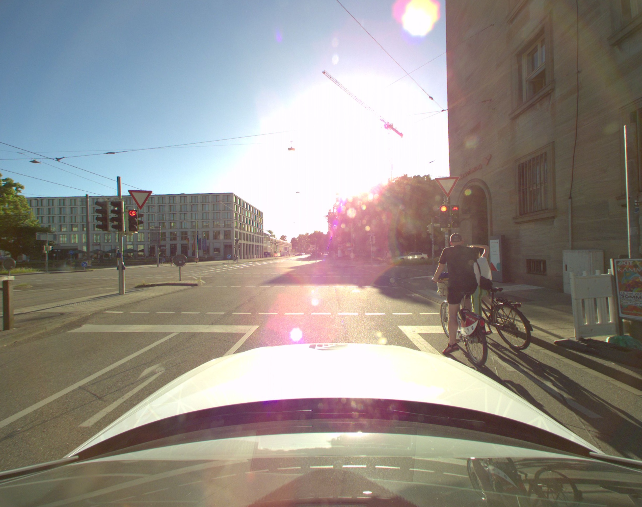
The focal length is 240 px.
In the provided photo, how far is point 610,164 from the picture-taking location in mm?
6292

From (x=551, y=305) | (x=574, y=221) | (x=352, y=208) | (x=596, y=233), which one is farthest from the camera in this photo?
(x=352, y=208)

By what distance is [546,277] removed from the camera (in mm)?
8212

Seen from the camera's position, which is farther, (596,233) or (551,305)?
(596,233)

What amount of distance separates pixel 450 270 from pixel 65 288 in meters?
17.5

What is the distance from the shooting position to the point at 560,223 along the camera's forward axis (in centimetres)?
765

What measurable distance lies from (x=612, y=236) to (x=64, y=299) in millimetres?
17312

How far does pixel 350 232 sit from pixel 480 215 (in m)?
32.3

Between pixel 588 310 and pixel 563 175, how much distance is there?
6.15m

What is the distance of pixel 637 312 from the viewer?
344 centimetres

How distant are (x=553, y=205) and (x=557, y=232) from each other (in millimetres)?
902

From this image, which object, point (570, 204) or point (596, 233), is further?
point (570, 204)

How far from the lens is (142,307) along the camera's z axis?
7196 mm

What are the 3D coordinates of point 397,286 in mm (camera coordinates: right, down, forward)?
(3400, 1596, 11265)

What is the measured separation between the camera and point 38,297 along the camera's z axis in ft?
31.3

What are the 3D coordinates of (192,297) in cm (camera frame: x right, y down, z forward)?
(-473, 159, 854)

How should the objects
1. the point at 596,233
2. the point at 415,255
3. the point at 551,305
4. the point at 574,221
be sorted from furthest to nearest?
the point at 415,255 → the point at 574,221 → the point at 596,233 → the point at 551,305

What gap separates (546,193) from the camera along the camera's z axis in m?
8.14

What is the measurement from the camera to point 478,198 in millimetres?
13686

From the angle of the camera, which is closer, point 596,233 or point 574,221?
point 596,233

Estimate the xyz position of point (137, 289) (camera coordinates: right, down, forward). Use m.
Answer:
(-8.52, 1.66, 10.89)

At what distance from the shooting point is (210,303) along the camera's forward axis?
24.7 feet

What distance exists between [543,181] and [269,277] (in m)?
13.8
